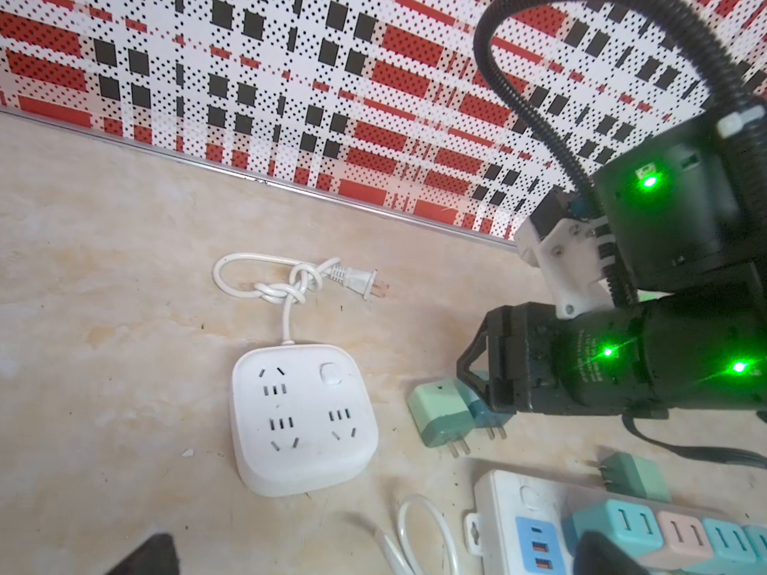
Prompt: Suppose the robot spins its wrist half a turn around the camera's viewing axis. Would the plug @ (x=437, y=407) then appear right or left of the white square socket block @ (x=304, y=429)?
A. right B. left
Response: B. left

Prompt: If I want a cropped picture showing the plug without the white square socket block @ (x=304, y=429), should I cut from the right or left side?
A. right B. left
Response: B. left

